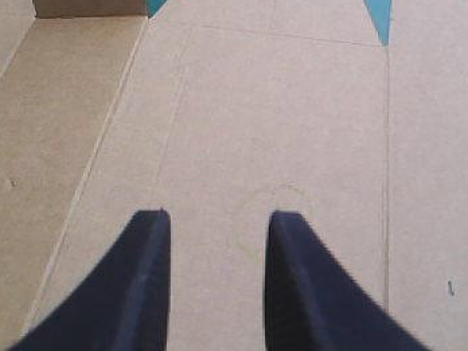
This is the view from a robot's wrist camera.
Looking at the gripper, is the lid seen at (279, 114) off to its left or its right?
Right
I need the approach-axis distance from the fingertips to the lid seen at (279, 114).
About 12.4 inches
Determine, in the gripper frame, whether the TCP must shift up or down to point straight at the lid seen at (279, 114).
Down
